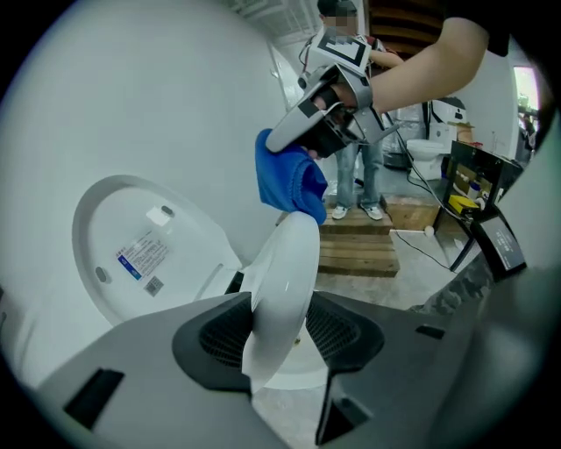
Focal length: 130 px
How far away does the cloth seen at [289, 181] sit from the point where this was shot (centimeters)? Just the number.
15.1
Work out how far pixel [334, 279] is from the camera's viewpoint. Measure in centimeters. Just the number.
88.5
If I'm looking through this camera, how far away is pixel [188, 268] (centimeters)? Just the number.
38.7
